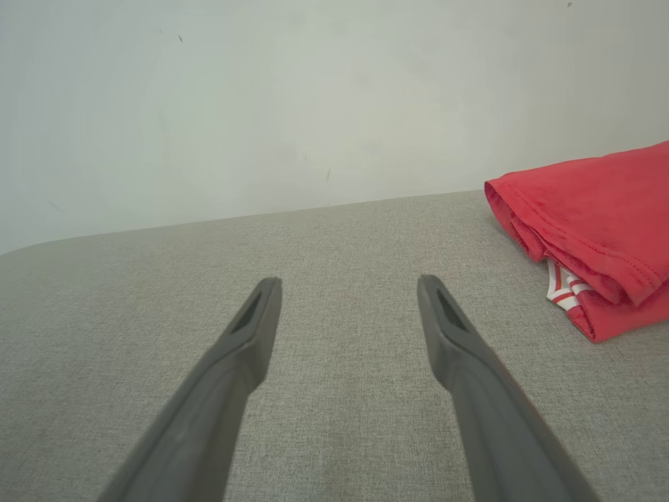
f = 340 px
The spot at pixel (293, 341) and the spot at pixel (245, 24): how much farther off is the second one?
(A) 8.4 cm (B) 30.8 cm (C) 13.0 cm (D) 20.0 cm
(B)
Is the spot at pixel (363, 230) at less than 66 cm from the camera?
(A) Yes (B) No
(A)
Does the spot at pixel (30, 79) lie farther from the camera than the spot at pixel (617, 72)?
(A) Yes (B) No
(A)
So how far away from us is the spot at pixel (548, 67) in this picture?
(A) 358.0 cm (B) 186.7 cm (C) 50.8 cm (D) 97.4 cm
(C)
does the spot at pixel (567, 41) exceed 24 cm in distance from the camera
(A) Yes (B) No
(A)
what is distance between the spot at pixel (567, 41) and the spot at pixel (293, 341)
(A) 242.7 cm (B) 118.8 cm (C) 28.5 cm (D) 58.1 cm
(D)
